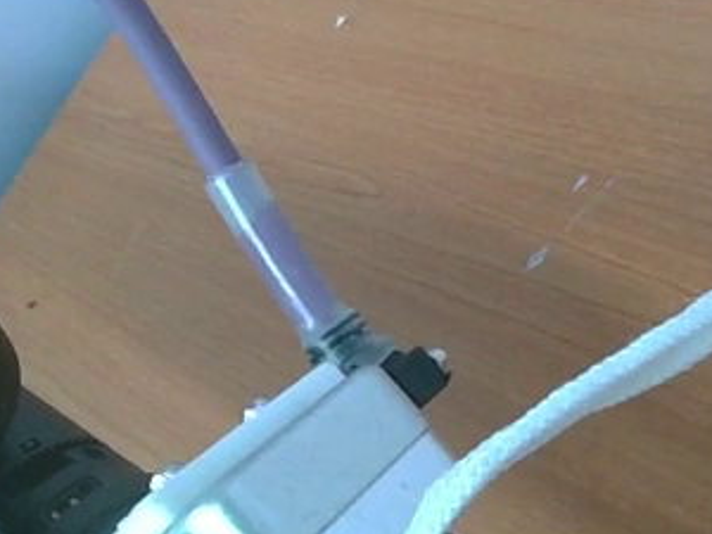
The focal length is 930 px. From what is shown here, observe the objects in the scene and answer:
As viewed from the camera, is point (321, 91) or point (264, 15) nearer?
point (321, 91)

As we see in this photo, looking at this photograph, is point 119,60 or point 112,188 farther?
point 119,60

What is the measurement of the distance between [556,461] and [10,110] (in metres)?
0.521

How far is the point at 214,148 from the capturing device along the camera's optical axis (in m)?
0.158

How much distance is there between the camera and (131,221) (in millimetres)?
568

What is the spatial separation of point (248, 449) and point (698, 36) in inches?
13.09

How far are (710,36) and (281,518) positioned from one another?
1.104 ft

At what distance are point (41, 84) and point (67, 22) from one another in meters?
0.050

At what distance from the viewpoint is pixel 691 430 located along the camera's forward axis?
1.054 ft

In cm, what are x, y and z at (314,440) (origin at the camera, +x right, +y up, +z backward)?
(-0.6, -2.5, -13.1)

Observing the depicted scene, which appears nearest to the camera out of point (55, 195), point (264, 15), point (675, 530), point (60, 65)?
point (675, 530)

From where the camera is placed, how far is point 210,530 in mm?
124

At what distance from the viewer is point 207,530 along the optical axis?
4.90 inches

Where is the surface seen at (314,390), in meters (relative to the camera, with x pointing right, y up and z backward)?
(-0.006, -0.018, -0.139)

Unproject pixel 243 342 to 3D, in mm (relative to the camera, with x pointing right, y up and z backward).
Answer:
(-56, -38, -467)

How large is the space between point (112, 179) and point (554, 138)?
1.004ft

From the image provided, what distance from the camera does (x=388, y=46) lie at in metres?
0.504

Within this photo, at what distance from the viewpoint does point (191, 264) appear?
1.698 feet

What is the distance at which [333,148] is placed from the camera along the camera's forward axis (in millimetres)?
493

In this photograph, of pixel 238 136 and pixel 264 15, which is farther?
pixel 264 15

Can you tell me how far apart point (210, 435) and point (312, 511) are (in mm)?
337

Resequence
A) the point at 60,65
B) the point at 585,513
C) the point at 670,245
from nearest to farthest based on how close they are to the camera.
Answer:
1. the point at 585,513
2. the point at 670,245
3. the point at 60,65

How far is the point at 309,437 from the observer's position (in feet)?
0.430
